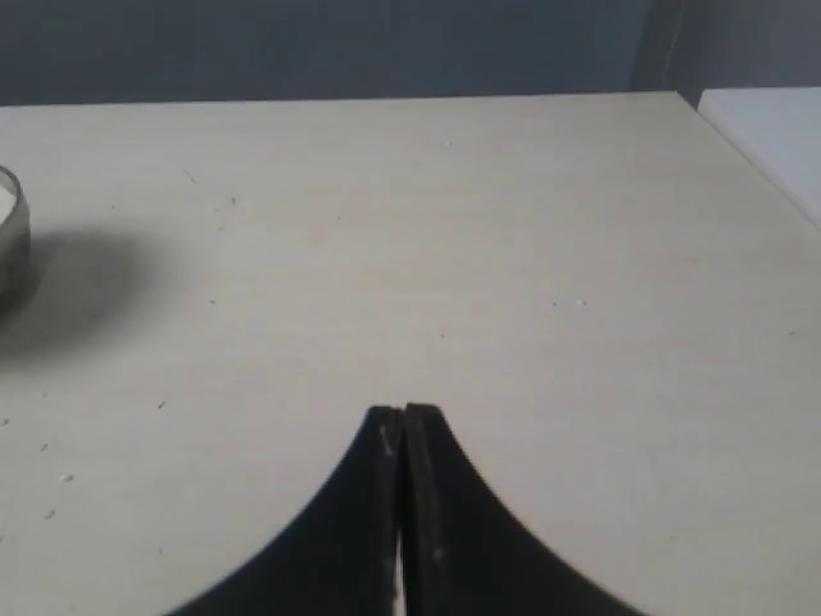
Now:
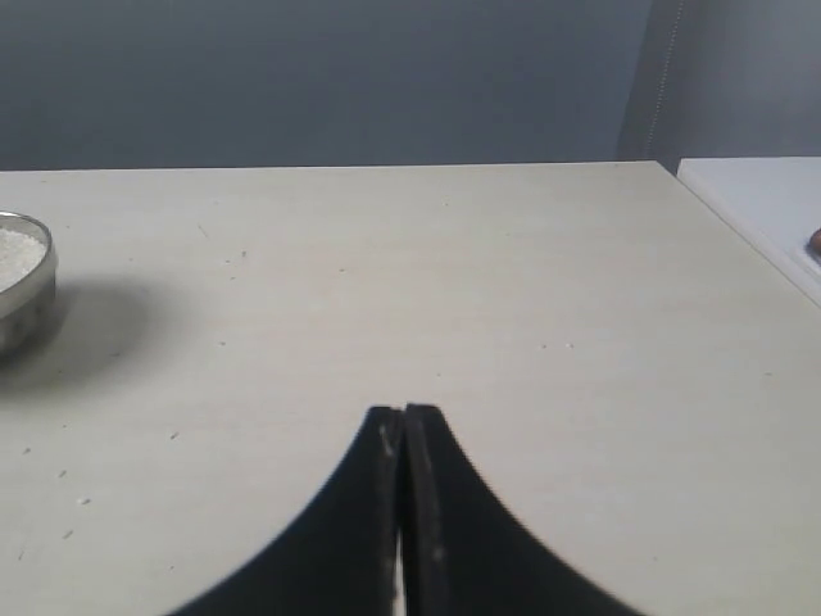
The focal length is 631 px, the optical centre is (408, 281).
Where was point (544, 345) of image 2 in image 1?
[554, 303]
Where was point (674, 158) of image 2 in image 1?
[695, 89]
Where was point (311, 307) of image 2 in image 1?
[305, 261]
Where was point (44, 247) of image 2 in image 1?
[13, 197]
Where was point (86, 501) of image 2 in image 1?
[68, 478]
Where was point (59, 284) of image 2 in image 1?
[34, 237]
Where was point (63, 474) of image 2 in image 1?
[43, 448]
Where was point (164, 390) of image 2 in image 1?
[150, 355]
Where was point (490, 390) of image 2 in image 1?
[496, 353]
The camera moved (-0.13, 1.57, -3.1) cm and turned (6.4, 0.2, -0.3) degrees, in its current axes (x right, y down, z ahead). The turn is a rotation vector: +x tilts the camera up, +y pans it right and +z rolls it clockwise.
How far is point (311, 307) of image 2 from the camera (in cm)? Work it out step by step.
Match in image 1: (305, 261)
Lens distortion: small
With the camera's turn undone = (305, 261) rotated by (-6.4, -0.2, 0.3) degrees = (302, 331)
Parallax in y = 331 - 307 = 24 px
Pixels from centre = 331 - 281 = 50 px
Depth = (focal length × move down - pixels from centre × move ahead) / parallax = (631 × 1.57 - 50 × (-3.1)) / 24 = (990.67 - (-155)) / 24 = 1145.67 / 24 = 47.7 cm
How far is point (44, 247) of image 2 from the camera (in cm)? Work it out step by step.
Match in image 1: (13, 197)
Lens distortion: small
With the camera's turn undone = (13, 197) rotated by (-6.4, -0.2, 0.3) degrees = (14, 266)
Parallax in x = 14 - 44 = -30 px
Pixels from centre = 14 - 408 = -394 px
Depth = (focal length × move right - pixels from centre × move ahead) / parallax = (631 × (-0.13) - (-394) × (-3.1)) / (-30) = (-82.03 - 1221.4) / (-30) = -1303.43 / (-30) = 43.4 cm
